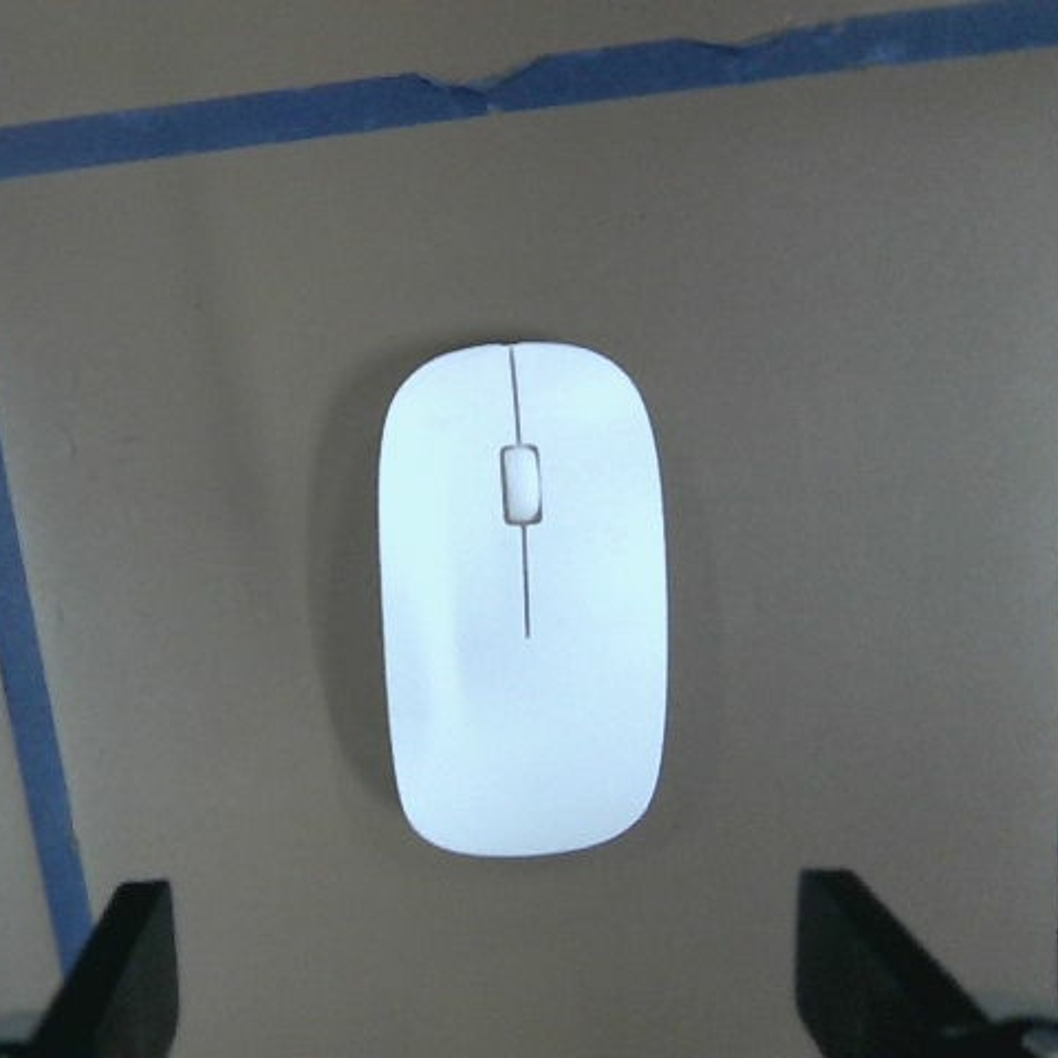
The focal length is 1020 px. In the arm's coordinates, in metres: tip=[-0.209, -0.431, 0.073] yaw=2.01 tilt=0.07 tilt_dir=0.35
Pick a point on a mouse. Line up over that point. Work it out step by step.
Mouse: at (523, 567)
Where the gripper would land: (464, 767)
Offset right in the image ≈ 0.012 m
Offset up in the image ≈ 0.044 m
Image right, in the arm's axes = (cos(yaw), sin(yaw)) = (cos(2.01), sin(2.01)) = (-0.425, 0.905)
Image up, in the arm's axes = (-sin(yaw), cos(yaw)) = (-0.905, -0.425)
Move = offset right × image right + offset up × image up = 0.012 × (-0.425, 0.905) + 0.044 × (-0.905, -0.425) = (-0.045, -0.008) m
Target = tip + move = (-0.209, -0.431) + (-0.045, -0.008) = (-0.254, -0.439) m
Distance to move = √((-0.045)² + (-0.008)²) = 0.046 m
Lined up before the move (within 0.02 m)? 0.046 ≥ 0.02, so no
